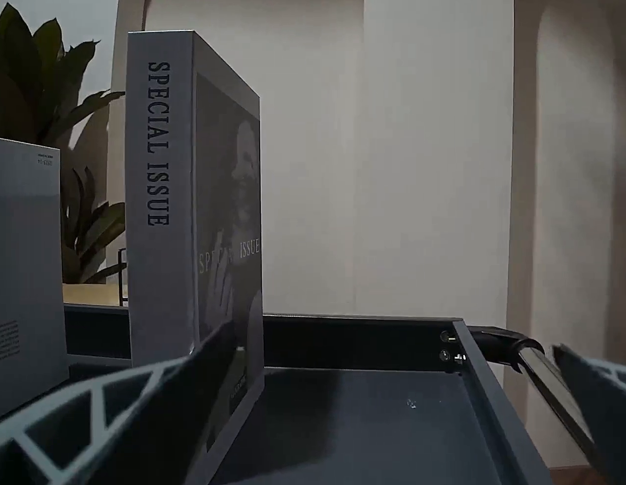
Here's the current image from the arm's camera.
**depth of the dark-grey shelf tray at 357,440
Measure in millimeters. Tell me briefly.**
The dark-grey shelf tray at 357,440 sits 348 millimeters from the camera.

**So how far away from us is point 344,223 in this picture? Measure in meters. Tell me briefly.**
The camera sees point 344,223 at a depth of 1.706 meters.

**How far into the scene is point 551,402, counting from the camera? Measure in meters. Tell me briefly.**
The camera sees point 551,402 at a depth of 0.314 meters.

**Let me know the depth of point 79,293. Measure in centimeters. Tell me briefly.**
Along the camera's viewing axis, point 79,293 is 131.8 centimeters out.

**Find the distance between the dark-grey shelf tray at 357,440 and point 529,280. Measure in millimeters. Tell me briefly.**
The straight-line distance between the dark-grey shelf tray at 357,440 and point 529,280 is 1514 millimeters.

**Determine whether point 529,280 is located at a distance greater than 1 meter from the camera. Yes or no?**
Yes

